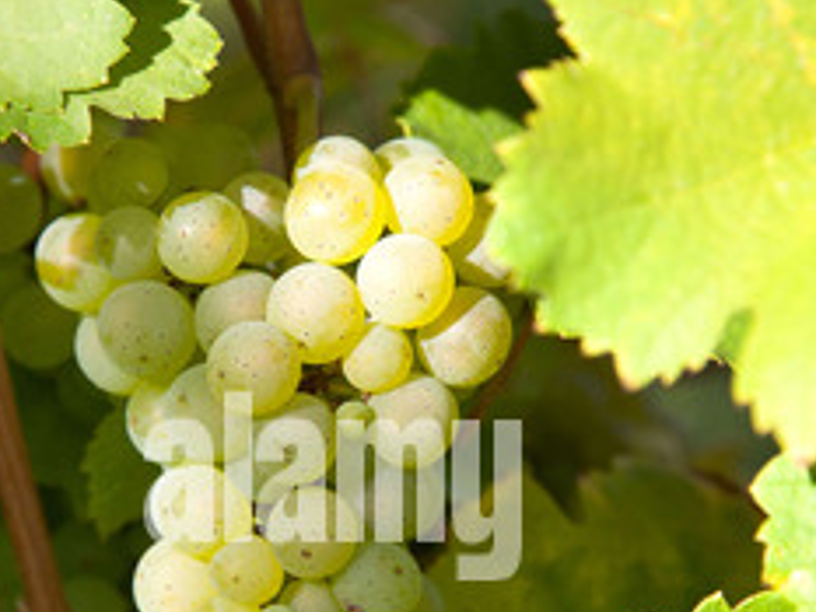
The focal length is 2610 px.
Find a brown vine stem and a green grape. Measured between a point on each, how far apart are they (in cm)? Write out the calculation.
Brown vine stem: pixel (43, 571), depth ≈ 48.0 cm
Green grape: pixel (183, 421), depth ≈ 44.3 cm
Offset in the image plane ≈ 3.8 cm
Depth offset = 48.0 − 44.3 = 3.7 cm
Distance = √(offset in the image plane² + depth offset²) = √(3.8² + 3.7²) = 5.3 cm
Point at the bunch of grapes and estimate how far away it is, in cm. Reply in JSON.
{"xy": [281, 452], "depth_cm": 43.5}
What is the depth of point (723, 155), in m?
0.38
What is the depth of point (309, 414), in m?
0.44
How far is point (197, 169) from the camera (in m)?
0.47
